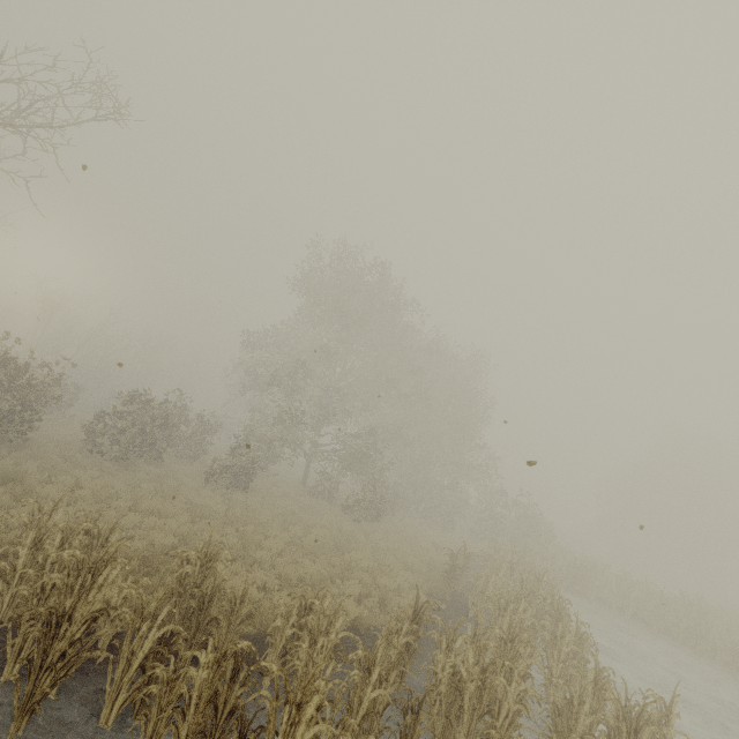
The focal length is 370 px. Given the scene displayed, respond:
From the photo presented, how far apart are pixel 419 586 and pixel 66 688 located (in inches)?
408

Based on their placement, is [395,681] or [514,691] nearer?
[514,691]

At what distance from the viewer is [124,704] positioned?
4855mm

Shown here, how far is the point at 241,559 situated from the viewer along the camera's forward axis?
35.3 feet

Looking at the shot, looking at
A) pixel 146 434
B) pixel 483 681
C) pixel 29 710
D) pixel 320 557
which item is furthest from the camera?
pixel 146 434

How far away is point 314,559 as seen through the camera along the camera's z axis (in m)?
12.7

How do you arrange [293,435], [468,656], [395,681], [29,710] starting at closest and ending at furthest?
[29,710] < [468,656] < [395,681] < [293,435]

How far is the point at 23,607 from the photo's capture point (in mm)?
6402

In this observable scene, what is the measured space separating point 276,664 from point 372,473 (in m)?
17.1

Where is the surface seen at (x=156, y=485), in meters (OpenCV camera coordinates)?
(-8.82, 4.80, 15.29)

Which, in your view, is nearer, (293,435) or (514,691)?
(514,691)

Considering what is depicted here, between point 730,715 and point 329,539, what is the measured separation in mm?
13656

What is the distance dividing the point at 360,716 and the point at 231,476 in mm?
15455

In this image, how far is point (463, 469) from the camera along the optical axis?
92.9 ft

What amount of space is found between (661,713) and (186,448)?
911 inches

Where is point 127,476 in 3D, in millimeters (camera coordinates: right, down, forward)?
(-9432, 4164, 14406)

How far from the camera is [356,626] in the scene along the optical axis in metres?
9.42

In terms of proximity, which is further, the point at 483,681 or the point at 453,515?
the point at 453,515

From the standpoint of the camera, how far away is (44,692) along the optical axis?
4.54 m

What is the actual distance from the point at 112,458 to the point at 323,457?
12417mm

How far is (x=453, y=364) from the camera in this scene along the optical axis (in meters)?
33.3

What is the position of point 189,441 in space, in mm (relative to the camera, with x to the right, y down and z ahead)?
(-11154, 4483, 22953)
